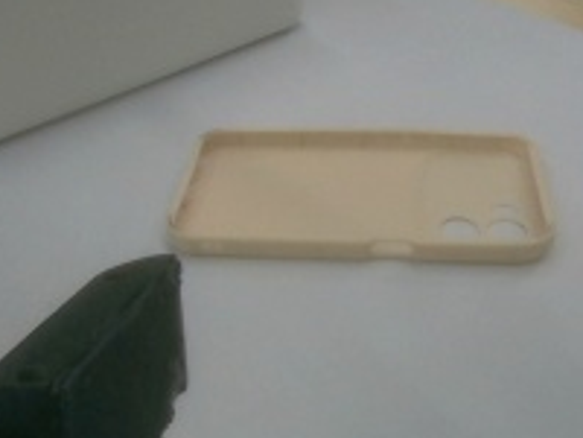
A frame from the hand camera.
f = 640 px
0.8 metres: is the bin at pixel column 21, row 18 farther than that from the camera? Write 1 for yes and 0 for no. 0
What's the distance from my viewpoint to point column 450, row 115? Measure in meters. Roughly is fine. 0.34 metres
Is point column 141, row 410 in front of the tan case at pixel column 360, row 191, as seen from the camera? Write 1 for yes and 0 for no. 1
Could you check which is nearer to the camera, point column 13, row 200 or point column 368, row 310? point column 368, row 310
how far between point column 368, row 310 and the tan case at pixel column 360, row 191
Measure in meters. Roughly is fine. 0.07 metres
dist the bin at pixel column 21, row 18 to point column 141, row 410? Measure in meters. Roughly is fine. 0.29 metres
